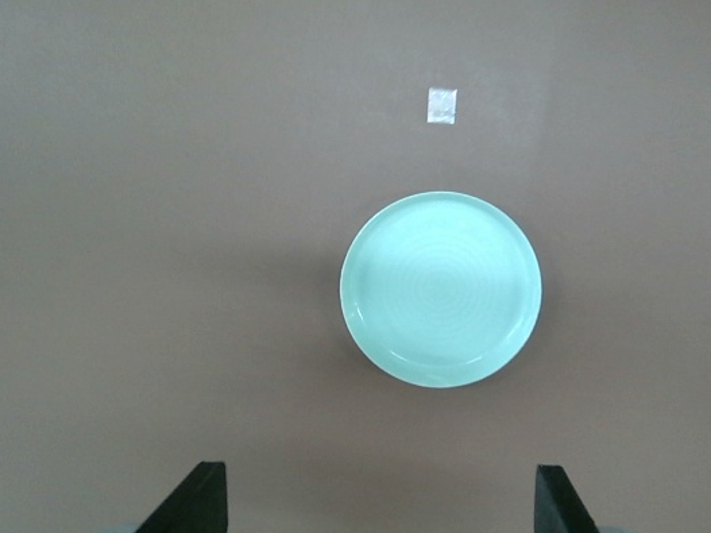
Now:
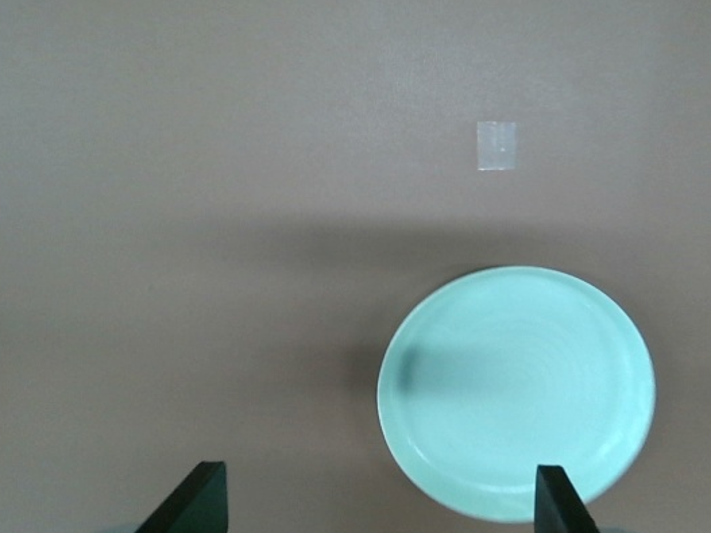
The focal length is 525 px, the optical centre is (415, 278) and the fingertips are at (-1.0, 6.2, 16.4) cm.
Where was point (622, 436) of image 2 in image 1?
[518, 327]
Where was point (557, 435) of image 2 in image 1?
[472, 326]
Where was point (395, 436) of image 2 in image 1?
[356, 325]
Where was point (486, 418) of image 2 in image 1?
[420, 312]
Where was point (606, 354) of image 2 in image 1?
[509, 263]
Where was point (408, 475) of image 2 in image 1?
[361, 351]
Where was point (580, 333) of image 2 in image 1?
[490, 246]
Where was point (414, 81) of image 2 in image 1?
[386, 55]
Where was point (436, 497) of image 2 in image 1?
[384, 368]
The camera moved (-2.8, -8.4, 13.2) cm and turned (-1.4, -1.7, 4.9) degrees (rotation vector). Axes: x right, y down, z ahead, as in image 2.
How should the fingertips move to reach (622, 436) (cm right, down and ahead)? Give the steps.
In image 1: (518, 327)
Lens distortion: small
Corrected for the turn = (518, 327) rotated by (1.4, 1.7, -4.9) degrees = (537, 305)
Shift in y = 305 − 436 = -131 px
Pixels from centre = 305 − 278 = 27 px
Depth = (focal length × move down − pixels from centre × move ahead) / shift = (525 × (-8.4) − 27 × 13.2) / (-131) = (-4410 − 356.4) / (-131) = -4766.4 / (-131) = 36.4 cm
Right of the camera ≈ 14.5 cm
Down from the camera ≈ 11.1 cm
Offset = (right, down, depth) − fingertips = (14.5, 11.1, 36.4) − (-1.0, 6.2, 16.4) = (15.5, 4.9, 20.0) cm
If I closed now, would that point be between the fingertips? no
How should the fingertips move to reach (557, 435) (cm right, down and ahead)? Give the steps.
In image 1: (472, 326)
Lens distortion: small
Corrected for the turn = (472, 326) rotated by (1.4, 1.7, -4.9) degrees = (491, 308)
Shift in y = 308 − 435 = -127 px
Pixels from centre = 308 − 278 = 30 px
Depth = (focal length × move down − pixels from centre × move ahead) / shift = (525 × (-8.4) − 30 × 13.2) / (-127) = (-4410 − 396) / (-127) = -4806 / (-127) = 37.8 cm
Right of the camera = (x − centre x) × depth / focal length = (557 − 415) × 37.8 / 525 = 10.2 cm
Down from the camera = (y − centre y) × depth / focal length = (435 − 278) × 37.8 / 525 = 11.3 cm
Offset = (right, down, depth) − fingertips = (10.2, 11.3, 37.8) − (-1.0, 6.2, 16.4) = (11.2, 5.1, 21.4) cm
If I closed now, would that point be between the fingertips? no
